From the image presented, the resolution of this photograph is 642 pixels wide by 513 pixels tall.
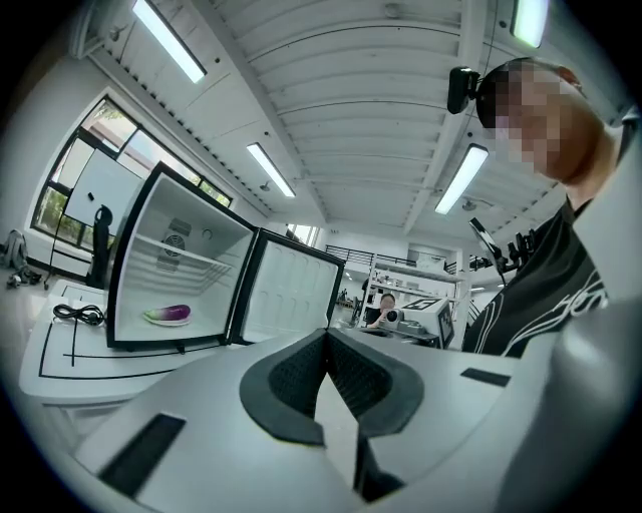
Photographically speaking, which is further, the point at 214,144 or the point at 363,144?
the point at 214,144

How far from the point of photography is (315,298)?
0.661 meters

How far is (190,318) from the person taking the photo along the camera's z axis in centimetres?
46.4

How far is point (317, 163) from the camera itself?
7.585 feet

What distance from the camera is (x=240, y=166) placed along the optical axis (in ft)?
9.040

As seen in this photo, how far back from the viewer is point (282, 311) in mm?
589

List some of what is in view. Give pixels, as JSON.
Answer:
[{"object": "eggplant", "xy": [170, 314]}]

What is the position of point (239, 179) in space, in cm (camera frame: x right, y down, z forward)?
(-205.7, -182.4, 327.2)

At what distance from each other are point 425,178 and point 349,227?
7.180ft

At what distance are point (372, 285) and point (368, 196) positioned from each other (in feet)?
5.587

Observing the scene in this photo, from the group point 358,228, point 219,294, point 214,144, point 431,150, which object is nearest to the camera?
point 219,294

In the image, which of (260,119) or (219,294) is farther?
(260,119)

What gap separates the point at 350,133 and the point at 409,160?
2.875 feet

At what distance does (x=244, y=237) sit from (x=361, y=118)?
1.841 m

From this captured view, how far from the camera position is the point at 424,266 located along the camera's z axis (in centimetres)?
275.0

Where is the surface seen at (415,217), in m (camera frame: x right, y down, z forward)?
(1.814, -0.694, 2.657)

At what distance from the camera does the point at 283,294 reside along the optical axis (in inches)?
23.66

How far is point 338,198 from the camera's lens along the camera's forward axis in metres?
3.126
